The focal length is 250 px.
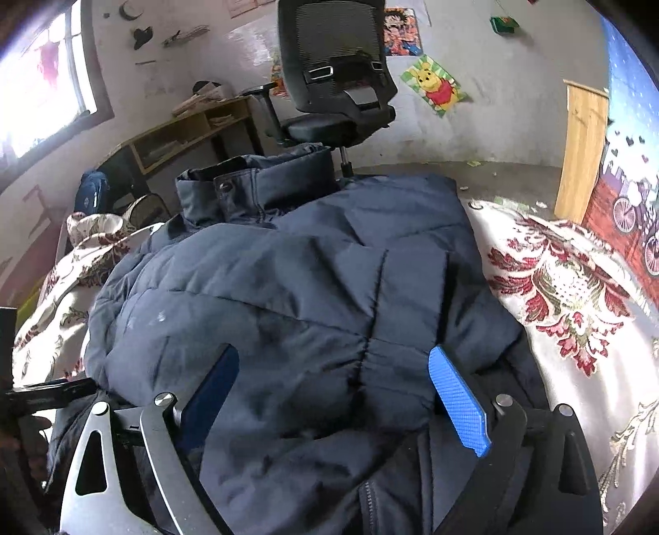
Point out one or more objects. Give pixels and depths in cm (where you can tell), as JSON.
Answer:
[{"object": "wooden desk", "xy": [185, 131], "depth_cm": 86.9}, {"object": "office chair", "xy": [338, 82], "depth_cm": 66.3}, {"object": "blue bag", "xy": [92, 194]}, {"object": "cartoon bear poster", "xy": [438, 89], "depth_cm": 117.8}, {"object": "navy padded jacket", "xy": [329, 296], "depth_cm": 15.3}, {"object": "bed", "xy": [576, 296]}]

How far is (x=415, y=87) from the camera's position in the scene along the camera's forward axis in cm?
120.7

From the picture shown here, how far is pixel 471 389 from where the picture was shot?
0.072m

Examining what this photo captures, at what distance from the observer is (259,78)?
126.2cm

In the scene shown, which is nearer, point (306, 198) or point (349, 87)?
point (306, 198)

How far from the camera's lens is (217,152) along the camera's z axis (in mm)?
1608

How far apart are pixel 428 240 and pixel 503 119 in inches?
72.36

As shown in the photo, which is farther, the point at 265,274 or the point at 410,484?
the point at 265,274

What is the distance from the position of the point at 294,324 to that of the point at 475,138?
6.100ft

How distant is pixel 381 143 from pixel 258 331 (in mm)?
1713

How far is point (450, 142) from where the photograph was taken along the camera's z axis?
1.417m

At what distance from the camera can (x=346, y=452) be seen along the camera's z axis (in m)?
0.112

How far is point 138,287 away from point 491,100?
6.429 ft

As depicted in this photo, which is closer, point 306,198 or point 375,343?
point 375,343

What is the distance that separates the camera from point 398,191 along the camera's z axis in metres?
0.247

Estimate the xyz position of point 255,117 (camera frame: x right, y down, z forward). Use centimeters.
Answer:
(-53.5, -111.8, 146.9)

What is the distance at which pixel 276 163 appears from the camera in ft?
1.033

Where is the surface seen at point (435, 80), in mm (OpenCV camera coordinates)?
(654, -1237, 1142)
